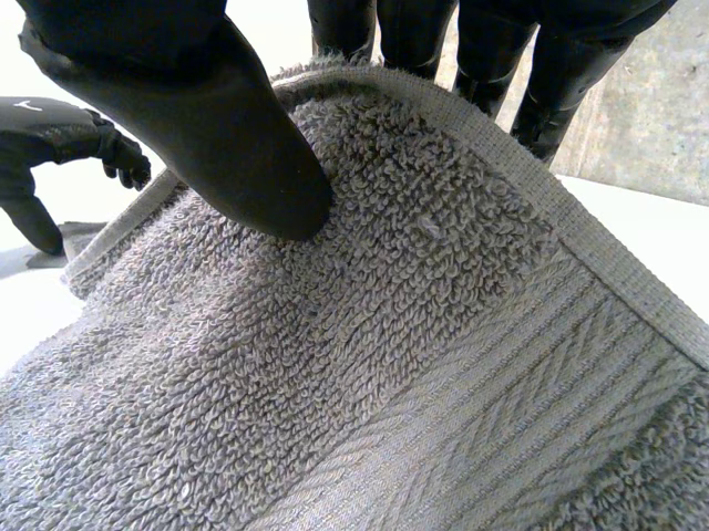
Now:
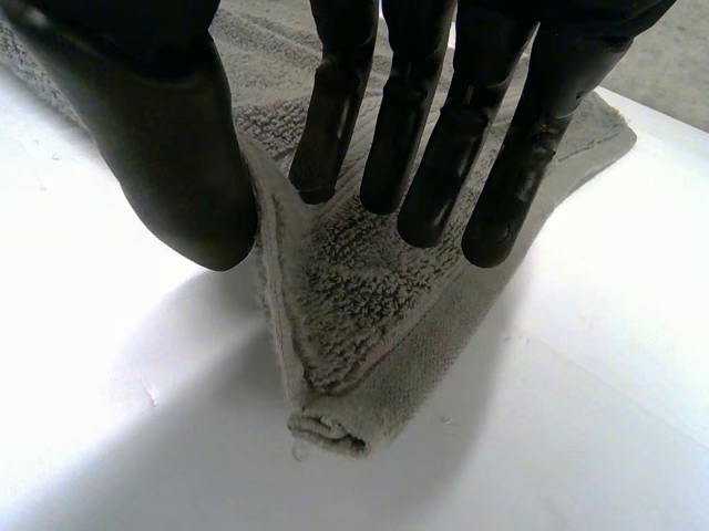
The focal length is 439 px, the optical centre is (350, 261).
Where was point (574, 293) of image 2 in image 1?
out of view
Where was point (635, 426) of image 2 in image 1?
out of view
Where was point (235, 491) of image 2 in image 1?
out of view
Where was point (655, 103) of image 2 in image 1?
out of view
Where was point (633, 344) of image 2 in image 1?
out of view
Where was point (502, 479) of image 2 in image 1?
out of view
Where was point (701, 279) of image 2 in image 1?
out of view
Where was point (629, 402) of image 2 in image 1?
out of view
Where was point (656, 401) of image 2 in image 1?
out of view
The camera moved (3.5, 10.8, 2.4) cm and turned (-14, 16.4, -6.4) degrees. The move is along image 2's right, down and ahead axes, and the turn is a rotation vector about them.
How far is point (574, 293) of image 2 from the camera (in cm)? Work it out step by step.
In image 1: out of view, so can't triangulate
Depth by eye ≈ 17.3 cm
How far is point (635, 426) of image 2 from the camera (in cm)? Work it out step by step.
In image 1: out of view, so can't triangulate
Depth by eye ≈ 13.2 cm
